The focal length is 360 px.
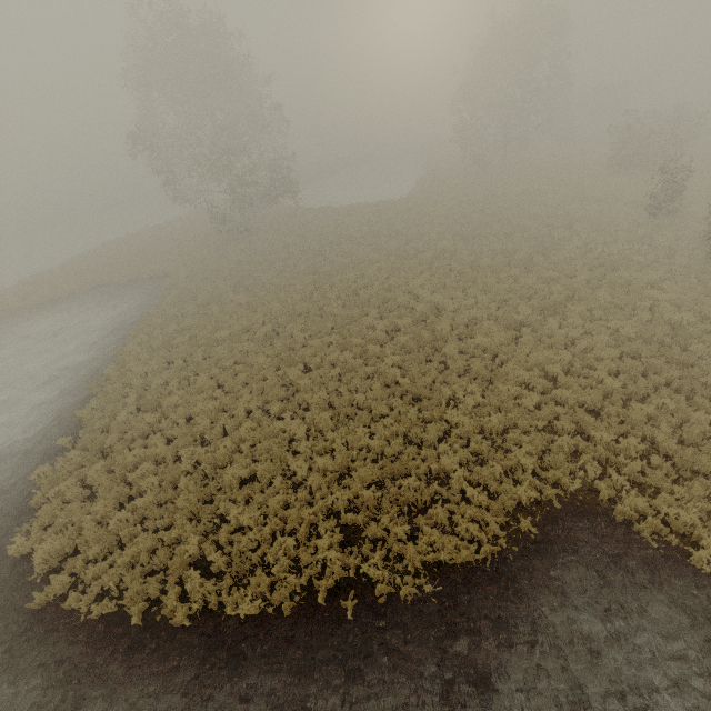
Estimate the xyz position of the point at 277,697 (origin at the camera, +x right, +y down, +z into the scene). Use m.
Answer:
(-1.53, 6.68, 6.95)

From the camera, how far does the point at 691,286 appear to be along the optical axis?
15641 mm

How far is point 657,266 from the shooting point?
17359mm

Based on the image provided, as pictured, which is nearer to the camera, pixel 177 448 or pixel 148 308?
pixel 177 448

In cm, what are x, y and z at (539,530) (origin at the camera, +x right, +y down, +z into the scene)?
(444, 423, 859)

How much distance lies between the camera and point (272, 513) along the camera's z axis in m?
9.90

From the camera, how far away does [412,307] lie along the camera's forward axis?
18672mm

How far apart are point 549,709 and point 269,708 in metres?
5.13

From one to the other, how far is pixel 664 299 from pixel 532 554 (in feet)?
42.7

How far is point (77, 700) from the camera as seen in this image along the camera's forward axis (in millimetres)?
7438

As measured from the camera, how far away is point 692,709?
19.6 ft

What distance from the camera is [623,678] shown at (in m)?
6.40

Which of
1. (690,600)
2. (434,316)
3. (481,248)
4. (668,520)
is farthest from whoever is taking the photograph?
(481,248)

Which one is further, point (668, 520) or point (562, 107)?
point (562, 107)

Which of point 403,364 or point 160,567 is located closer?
point 160,567

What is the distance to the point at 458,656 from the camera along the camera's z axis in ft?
22.9

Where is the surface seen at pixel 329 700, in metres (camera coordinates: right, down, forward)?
(-0.50, 6.59, 6.79)

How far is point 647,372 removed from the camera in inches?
466

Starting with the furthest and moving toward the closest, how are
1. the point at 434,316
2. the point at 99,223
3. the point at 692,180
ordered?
the point at 99,223, the point at 692,180, the point at 434,316
